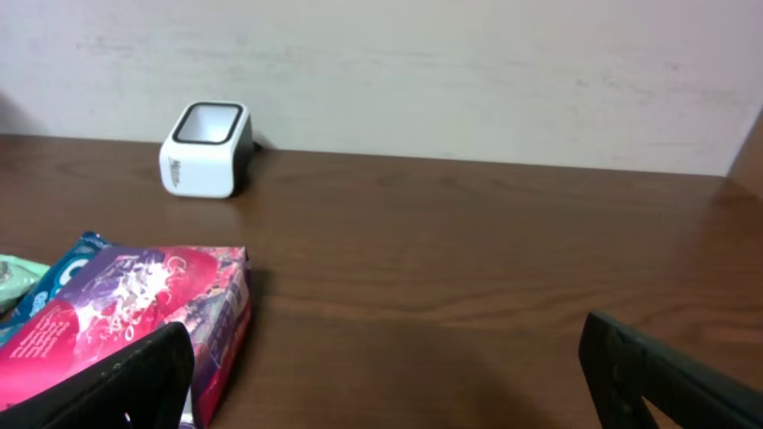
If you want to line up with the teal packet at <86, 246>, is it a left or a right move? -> The answer is left.
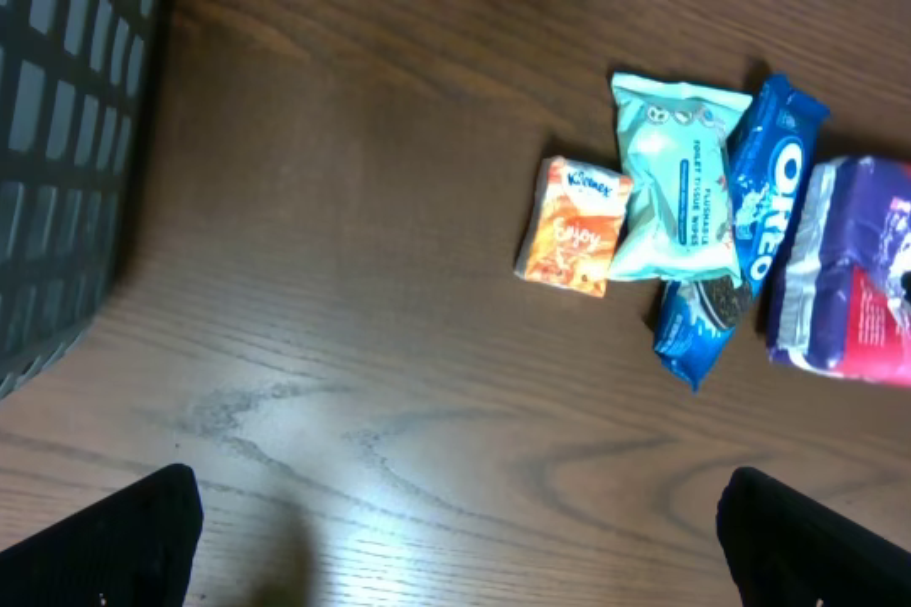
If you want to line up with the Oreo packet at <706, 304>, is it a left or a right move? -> The answer is right.
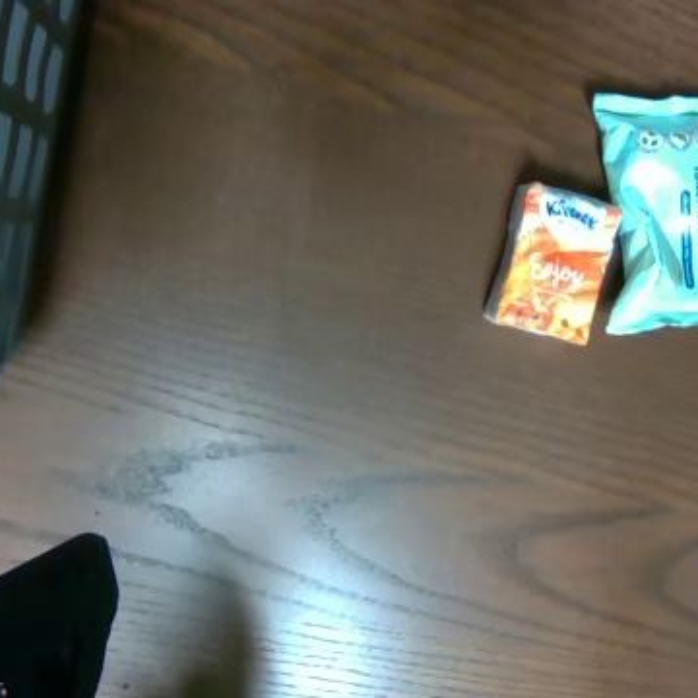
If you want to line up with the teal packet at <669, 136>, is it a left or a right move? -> The answer is right.
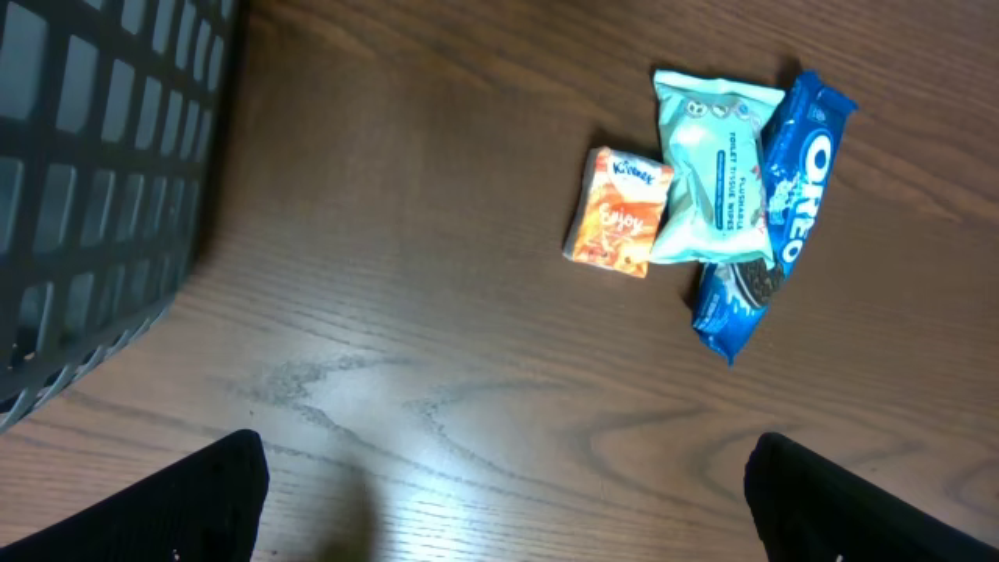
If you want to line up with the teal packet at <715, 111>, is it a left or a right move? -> The answer is right.
